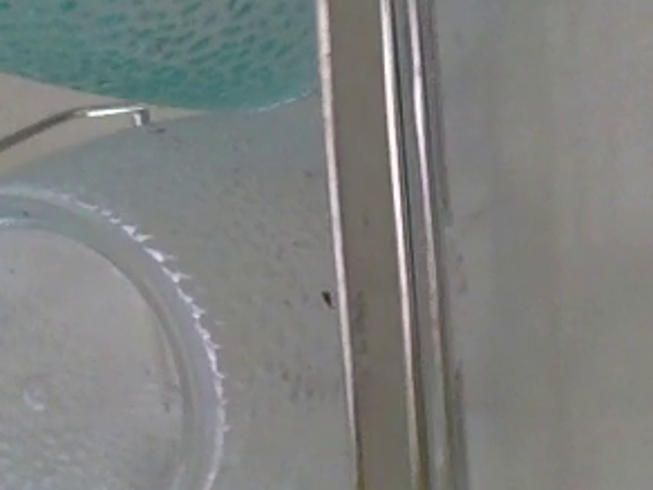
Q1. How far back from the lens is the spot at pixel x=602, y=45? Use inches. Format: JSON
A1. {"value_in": 6.9}

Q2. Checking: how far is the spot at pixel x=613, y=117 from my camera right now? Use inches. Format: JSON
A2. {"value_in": 6.9}

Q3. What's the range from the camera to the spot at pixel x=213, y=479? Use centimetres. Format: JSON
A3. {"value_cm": 10.2}

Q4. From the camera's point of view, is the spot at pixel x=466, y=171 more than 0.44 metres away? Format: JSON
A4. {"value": false}

